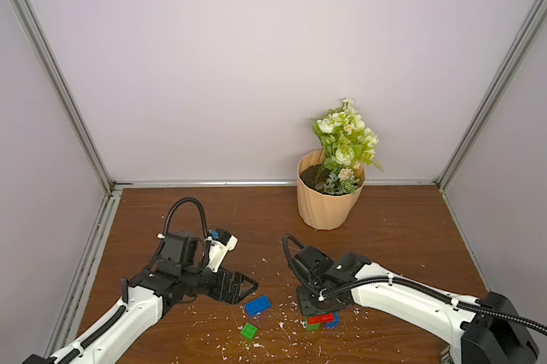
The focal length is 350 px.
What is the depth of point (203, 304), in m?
0.951
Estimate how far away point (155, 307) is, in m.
0.576
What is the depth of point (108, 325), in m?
0.495
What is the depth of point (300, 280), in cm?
65.6
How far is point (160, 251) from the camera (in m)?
0.679
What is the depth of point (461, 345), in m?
0.448
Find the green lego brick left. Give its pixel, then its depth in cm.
(249, 331), 88.4 cm
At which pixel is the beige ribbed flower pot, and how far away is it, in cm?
(320, 211), 100.3 cm
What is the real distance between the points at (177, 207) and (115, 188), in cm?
70.0
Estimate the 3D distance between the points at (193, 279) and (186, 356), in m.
0.273
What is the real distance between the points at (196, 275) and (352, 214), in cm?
58.7
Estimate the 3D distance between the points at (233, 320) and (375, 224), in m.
0.548
